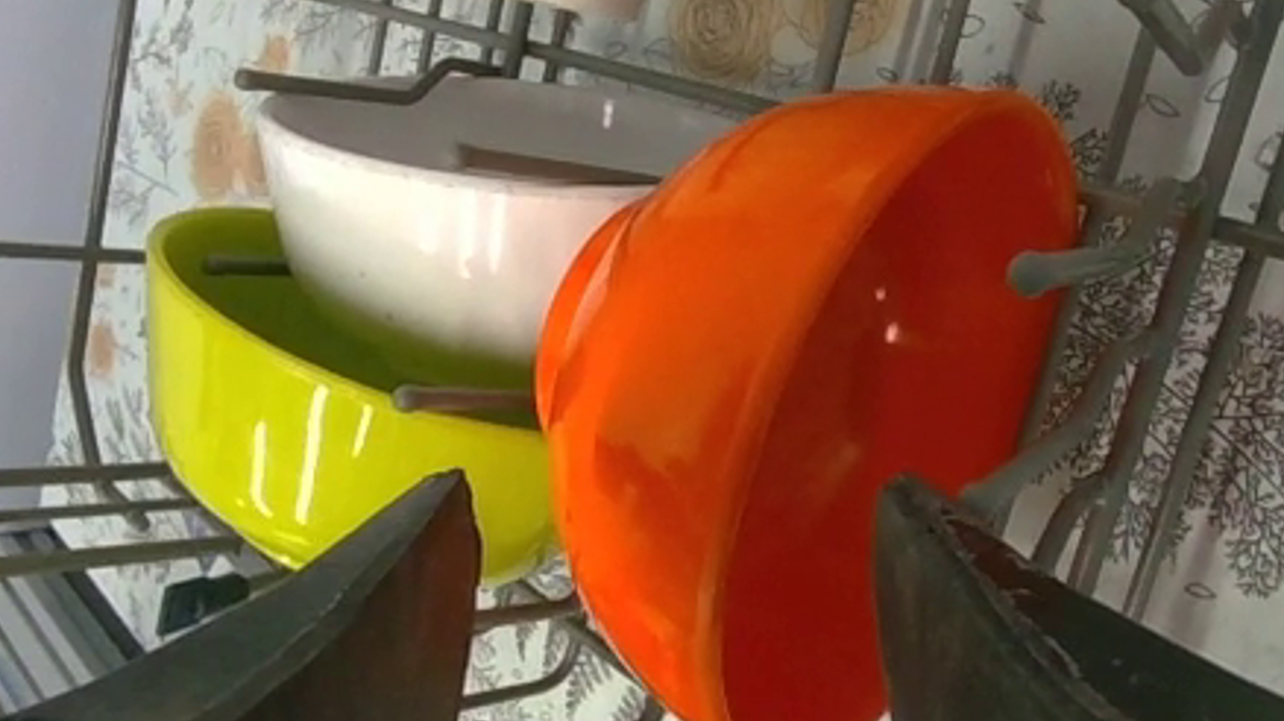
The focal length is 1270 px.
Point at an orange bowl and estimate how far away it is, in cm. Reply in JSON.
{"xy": [790, 353], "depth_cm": 15.3}
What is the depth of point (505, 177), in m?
0.22
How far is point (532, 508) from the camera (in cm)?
23.9
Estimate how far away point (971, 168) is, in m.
0.20
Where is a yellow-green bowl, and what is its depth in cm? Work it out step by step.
Pixel: (288, 441)
Opposite edges: (237, 529), (376, 359)
Size in pixels = √((376 − 237)² + (529 − 359)²) = 220 px
True size ≈ 4.2 cm
Depth = focal length × true size / size in pixels = 1270 × 4.2 / 220 = 24.2 cm
